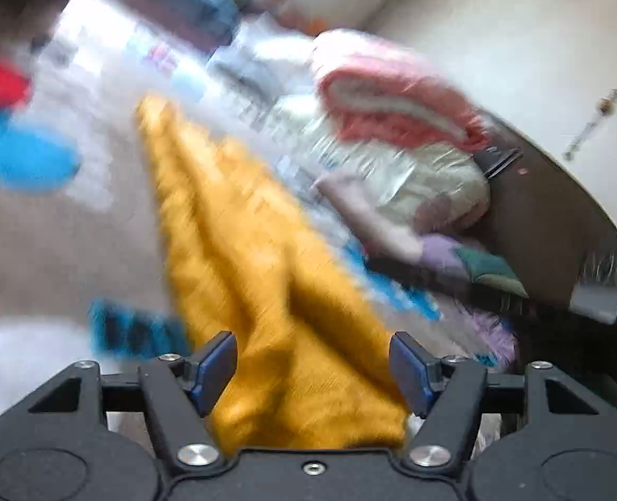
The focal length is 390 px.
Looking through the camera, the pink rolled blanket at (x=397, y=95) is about 1090 millimetres away.
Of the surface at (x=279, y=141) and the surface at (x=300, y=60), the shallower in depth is the surface at (x=279, y=141).
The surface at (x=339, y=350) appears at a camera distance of 290 millimetres.
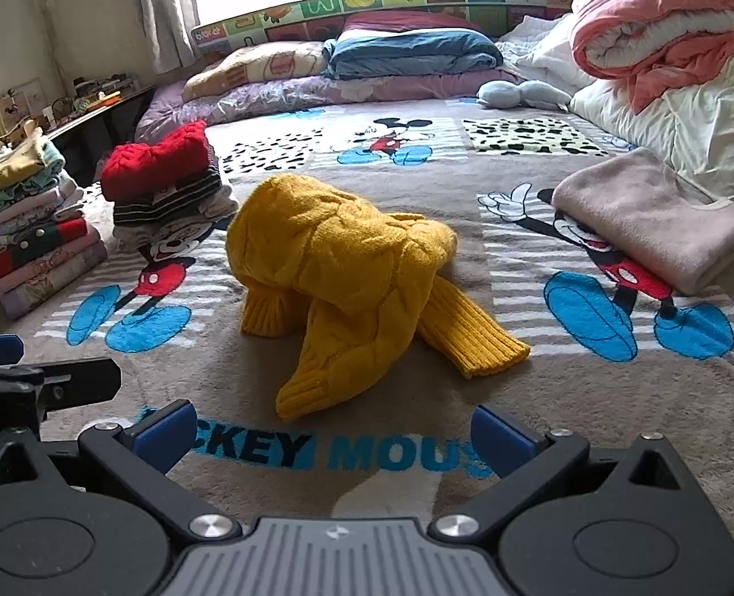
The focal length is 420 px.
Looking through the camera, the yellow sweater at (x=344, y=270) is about 295 millimetres away.
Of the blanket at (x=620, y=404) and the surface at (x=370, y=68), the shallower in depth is the blanket at (x=620, y=404).
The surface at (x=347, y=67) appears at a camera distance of 1219 millimetres.
